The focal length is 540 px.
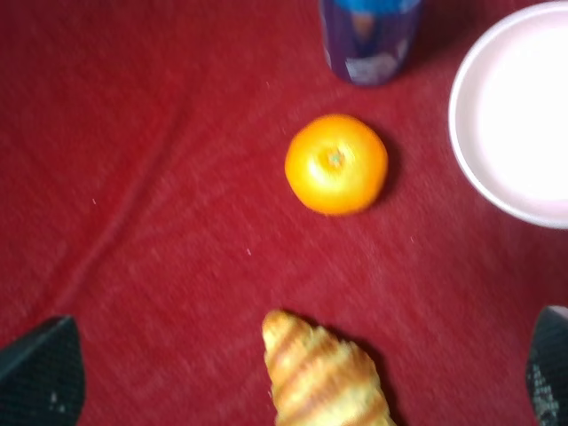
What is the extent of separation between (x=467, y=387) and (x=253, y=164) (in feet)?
0.804

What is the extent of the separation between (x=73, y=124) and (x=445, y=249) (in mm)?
330

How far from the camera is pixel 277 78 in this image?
0.451 m

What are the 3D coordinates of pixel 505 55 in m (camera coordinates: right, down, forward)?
(0.164, -0.114, 0.401)

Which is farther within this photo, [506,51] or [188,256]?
[188,256]

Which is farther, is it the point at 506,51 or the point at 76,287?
the point at 76,287

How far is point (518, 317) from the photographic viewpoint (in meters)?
0.423

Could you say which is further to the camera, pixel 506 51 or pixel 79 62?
pixel 79 62

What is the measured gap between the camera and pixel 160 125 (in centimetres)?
46.1

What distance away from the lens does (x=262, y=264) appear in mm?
445

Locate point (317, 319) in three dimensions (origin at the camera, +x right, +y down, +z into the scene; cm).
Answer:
(2.8, 8.8, 43.9)

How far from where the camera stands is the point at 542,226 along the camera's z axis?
16.73 inches

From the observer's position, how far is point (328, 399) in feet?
1.264

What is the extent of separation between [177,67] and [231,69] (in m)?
0.047

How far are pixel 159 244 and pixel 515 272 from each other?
0.288 m

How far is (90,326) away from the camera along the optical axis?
0.458m

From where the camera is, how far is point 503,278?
42.6cm

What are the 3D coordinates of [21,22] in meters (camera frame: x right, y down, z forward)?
(-0.230, -0.165, 0.478)

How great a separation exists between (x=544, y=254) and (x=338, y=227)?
6.30 inches

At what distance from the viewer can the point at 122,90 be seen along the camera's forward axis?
0.466 m

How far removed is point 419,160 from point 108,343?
0.980 ft
